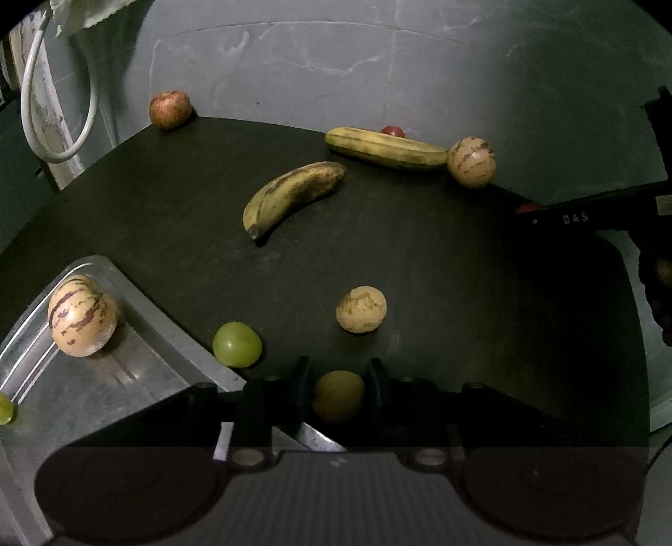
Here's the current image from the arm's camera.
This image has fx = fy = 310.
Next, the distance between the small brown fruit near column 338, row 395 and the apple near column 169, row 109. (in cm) Measured point to point, the small brown fruit near column 338, row 395 and the apple near column 169, row 109 are 42.4 cm apart.
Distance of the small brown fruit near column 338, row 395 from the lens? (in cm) Looking through the camera, the small brown fruit near column 338, row 395 is about 14.3 cm away.
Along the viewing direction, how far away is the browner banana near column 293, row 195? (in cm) The distance between the camera and the browner banana near column 293, row 195 comes out to 23.7 cm.
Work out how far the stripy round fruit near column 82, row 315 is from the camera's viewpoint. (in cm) The image puts the stripy round fruit near column 82, row 315 at a depth of 13.5 cm.
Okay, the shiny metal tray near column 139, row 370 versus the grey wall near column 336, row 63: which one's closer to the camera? Of the shiny metal tray near column 139, row 370 and the grey wall near column 336, row 63, the one in front from the camera's view is the shiny metal tray.
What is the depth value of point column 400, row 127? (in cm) The z-distance from the camera to point column 400, row 127 is 31.3 cm.
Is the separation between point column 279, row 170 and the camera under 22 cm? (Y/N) N
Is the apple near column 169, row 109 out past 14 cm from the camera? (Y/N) Y
